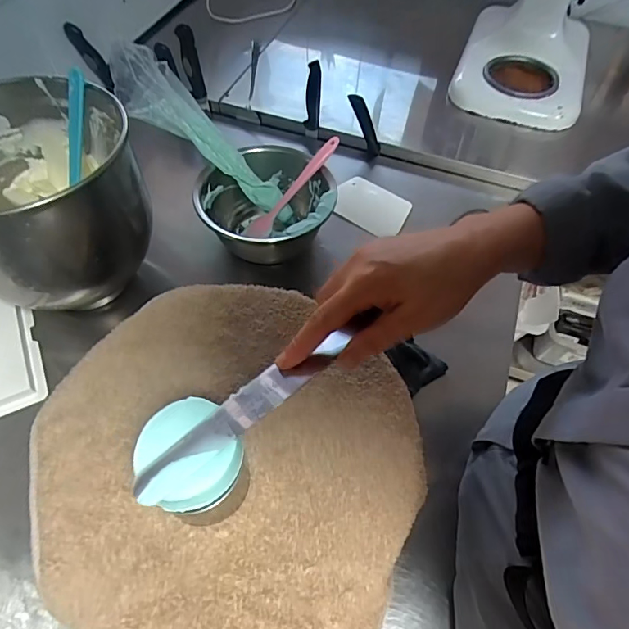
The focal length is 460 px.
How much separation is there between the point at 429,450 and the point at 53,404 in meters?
0.55

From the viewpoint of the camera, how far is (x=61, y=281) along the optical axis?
0.47m

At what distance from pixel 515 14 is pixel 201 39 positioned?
613mm

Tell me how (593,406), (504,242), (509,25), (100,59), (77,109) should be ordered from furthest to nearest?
(509,25) → (100,59) → (77,109) → (504,242) → (593,406)

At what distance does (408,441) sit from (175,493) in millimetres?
184

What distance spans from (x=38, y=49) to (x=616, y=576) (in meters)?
1.05

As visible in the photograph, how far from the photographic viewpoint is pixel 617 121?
1083 mm

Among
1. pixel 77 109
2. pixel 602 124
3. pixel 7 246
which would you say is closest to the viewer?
pixel 7 246

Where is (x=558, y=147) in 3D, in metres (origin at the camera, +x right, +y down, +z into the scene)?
(0.597, -0.408, 1.120)

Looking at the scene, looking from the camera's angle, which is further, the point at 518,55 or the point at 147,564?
the point at 518,55

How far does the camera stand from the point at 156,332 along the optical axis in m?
0.41

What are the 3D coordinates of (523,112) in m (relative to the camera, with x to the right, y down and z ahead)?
(0.357, -0.344, 0.779)

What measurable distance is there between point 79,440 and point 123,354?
3.11 inches

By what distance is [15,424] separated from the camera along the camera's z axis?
0.49 metres

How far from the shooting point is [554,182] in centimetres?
31.7

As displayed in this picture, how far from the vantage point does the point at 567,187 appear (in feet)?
0.99

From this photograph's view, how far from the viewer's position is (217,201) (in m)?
0.64

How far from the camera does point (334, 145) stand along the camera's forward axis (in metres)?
0.61

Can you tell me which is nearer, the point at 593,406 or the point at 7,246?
the point at 593,406

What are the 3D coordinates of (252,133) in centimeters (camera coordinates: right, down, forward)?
(-11.0, -32.2, 81.4)

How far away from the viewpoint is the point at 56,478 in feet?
1.10

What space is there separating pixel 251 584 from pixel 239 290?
0.25m

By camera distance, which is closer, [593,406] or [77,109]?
[593,406]
